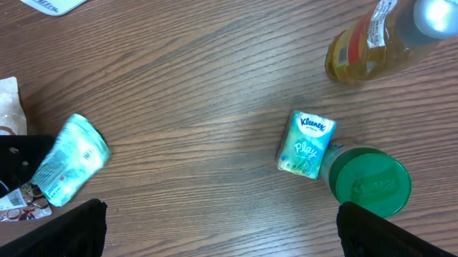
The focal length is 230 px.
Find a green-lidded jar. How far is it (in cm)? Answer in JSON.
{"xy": [366, 178], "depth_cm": 21.4}
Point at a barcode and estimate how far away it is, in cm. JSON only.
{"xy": [344, 51], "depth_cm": 21.9}
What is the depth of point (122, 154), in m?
0.345
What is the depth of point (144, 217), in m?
0.352
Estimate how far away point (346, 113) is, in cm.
28.5
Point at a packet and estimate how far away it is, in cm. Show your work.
Pixel: (76, 157)
Edge pixels: (40, 188), (96, 131)
Apparent span = √((96 − 40)² + (188 − 131)²) = 80 px
Physical span ≈ 11.8 cm
Depth = focal length × physical span ÷ apparent span = 230 × 11.8 ÷ 80 = 33.9 cm
